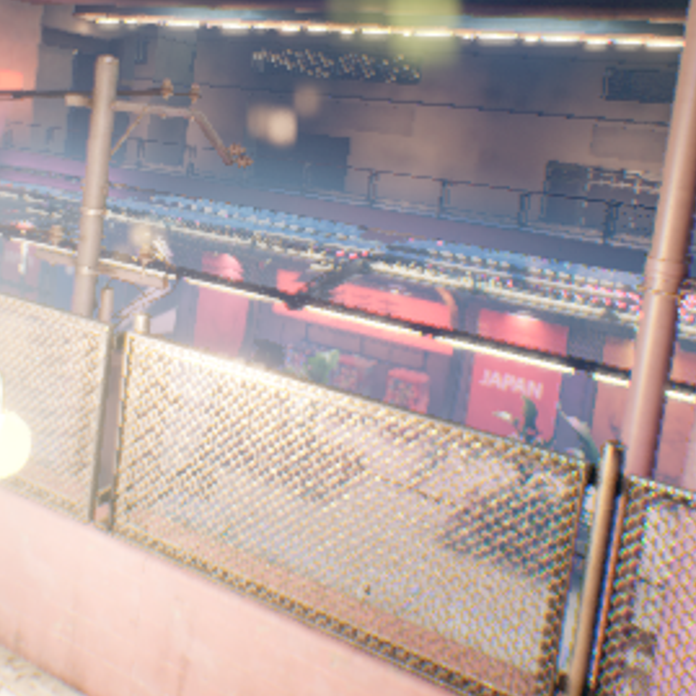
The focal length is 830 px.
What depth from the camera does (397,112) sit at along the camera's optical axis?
160 ft

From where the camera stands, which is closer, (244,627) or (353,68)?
(244,627)

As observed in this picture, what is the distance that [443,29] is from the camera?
1214 inches

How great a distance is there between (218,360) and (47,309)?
47.2 inches

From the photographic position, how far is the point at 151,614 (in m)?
4.88

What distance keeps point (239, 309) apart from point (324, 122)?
23428 millimetres

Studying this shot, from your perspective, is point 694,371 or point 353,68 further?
point 353,68

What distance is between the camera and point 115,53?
41883mm

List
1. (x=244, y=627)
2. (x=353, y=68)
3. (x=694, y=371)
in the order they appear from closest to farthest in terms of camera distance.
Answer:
(x=244, y=627) → (x=694, y=371) → (x=353, y=68)

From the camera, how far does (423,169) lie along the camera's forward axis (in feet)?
159

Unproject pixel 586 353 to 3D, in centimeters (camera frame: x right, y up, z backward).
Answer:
(680, 16, -2675)

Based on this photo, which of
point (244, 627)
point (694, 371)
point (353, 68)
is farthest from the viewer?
point (353, 68)

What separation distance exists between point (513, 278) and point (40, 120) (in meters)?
27.0

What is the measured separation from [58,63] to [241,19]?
12652 millimetres

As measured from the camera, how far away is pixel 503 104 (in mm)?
46141

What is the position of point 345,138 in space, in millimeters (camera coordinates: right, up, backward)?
(-282, 13498, -51907)

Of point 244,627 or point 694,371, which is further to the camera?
point 694,371

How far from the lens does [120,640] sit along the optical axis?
501 cm

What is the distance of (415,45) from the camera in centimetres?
4715

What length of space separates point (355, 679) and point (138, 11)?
36862 mm

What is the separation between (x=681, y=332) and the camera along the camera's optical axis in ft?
51.4

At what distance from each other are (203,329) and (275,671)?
90.5 ft

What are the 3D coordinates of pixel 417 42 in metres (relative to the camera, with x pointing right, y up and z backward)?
(3.99, 17.87, -47.09)
